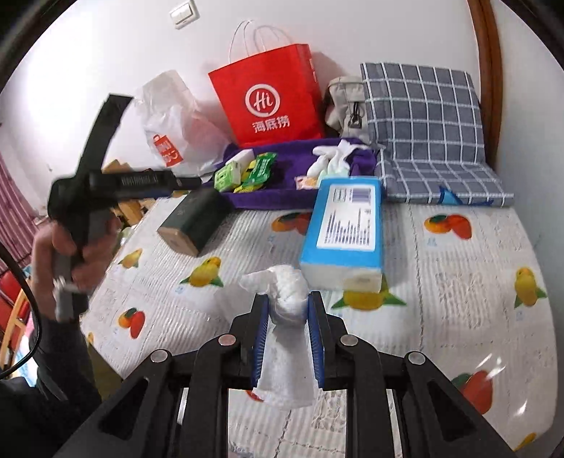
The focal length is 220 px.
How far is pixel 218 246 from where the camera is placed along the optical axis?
0.380m

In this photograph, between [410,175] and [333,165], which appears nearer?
[410,175]

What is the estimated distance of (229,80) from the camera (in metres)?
0.441

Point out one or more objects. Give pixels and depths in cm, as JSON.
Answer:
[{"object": "crumpled white cloth", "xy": [287, 313], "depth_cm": 11.7}, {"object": "fruit-patterned bed", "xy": [465, 284], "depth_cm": 20.1}, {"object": "blue tissue pack", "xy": [347, 226], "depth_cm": 25.0}]

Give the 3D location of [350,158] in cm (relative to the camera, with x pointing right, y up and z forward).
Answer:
(13.0, 13.6, 40.0)

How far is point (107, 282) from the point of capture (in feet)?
1.331

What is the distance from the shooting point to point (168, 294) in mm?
329

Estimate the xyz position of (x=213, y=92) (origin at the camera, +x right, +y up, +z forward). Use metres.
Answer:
(-0.213, 0.426, 0.579)

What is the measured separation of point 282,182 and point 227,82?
29.4 cm

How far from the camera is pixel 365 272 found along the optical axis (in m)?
0.215

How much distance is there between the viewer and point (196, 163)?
565mm

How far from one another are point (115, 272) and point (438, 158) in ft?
2.500

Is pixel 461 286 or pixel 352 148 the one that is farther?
pixel 352 148

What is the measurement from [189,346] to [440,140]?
571 millimetres

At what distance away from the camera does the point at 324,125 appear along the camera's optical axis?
0.504m

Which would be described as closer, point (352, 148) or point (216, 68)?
point (352, 148)

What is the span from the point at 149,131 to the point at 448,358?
0.745 meters

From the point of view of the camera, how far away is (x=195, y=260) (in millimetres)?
371
